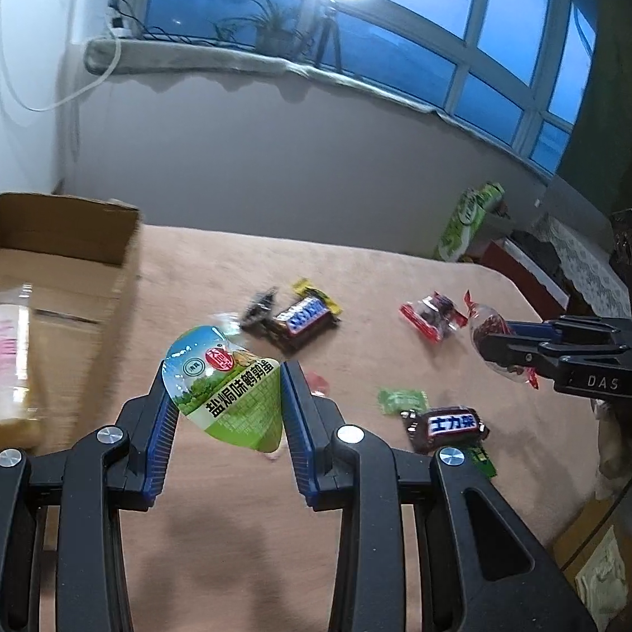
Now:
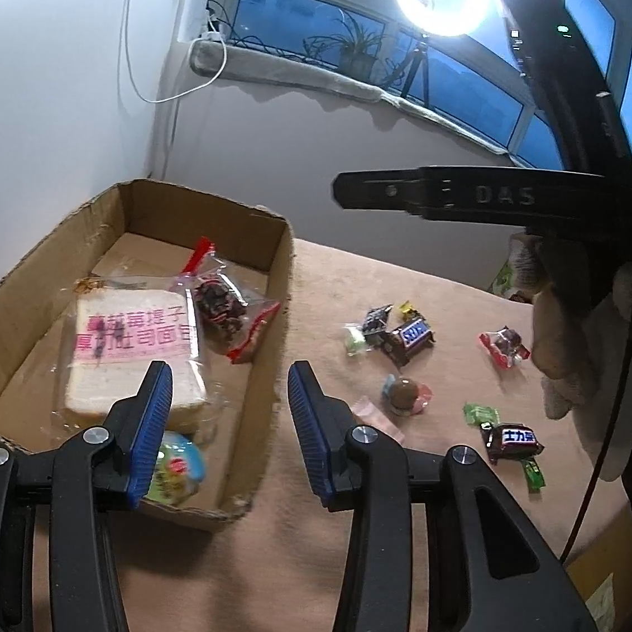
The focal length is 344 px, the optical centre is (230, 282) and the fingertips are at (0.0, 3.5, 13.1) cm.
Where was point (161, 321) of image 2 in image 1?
out of view
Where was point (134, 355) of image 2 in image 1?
out of view
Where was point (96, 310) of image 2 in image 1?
out of view
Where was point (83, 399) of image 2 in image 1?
out of view
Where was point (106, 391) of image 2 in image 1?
out of view
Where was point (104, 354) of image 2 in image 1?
out of view
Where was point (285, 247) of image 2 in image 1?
[131, 240]
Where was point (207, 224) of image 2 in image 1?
[69, 227]
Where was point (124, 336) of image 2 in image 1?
out of view
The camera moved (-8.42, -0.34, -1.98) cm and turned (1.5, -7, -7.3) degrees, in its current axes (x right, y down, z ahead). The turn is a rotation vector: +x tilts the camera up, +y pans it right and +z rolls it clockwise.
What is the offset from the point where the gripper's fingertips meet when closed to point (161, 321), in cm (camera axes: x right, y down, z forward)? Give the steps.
Match in image 1: out of view, so can't triangulate
Depth by eye ≈ 20.9 cm
Right of the camera = (x - centre x) · depth / focal length = (161 - 230) · 20.9 / 344 = -4.2 cm
Down from the camera = (y - centre y) · depth / focal length = (321 - 282) · 20.9 / 344 = 2.4 cm
Offset = (right, down, depth) - fingertips = (-4.2, 2.4, 20.9) - (0.0, 3.5, 13.1) = (-4.2, -1.1, 7.8) cm
Between the fingers? no
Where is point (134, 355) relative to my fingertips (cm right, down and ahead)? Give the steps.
Match in image 1: out of view, so can't triangulate
Depth by eye ≈ 19.1 cm
Right of the camera ≈ -5.6 cm
Down from the camera ≈ 4.2 cm
Offset = (right, down, depth) - fingertips = (-5.6, 4.2, 19.1) - (0.0, 3.5, 13.1) = (-5.6, 0.7, 6.0) cm
Between the fingers? no
